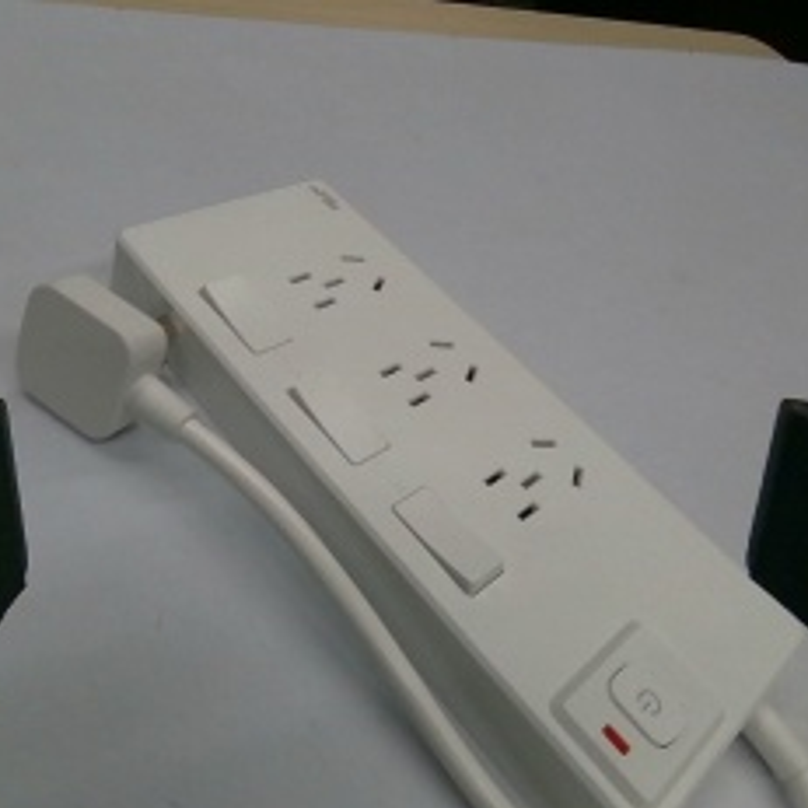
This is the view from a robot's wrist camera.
In which direction, left or right, would the power strip near x=596, y=638 need to slide to be horizontally centred in this wrist-camera image?
A) right B) left
B
I'm curious, is the plug near x=92, y=344 narrower than 2 inches?
A) Yes B) No
A
If someone slid the plug near x=92, y=344 over to the power strip near x=596, y=638, would it travel up or down in the frame?
A) up B) down
B
Which direction, right or left, gets the plug near x=92, y=344 over to the power strip near x=596, y=638?
A) right B) left
A
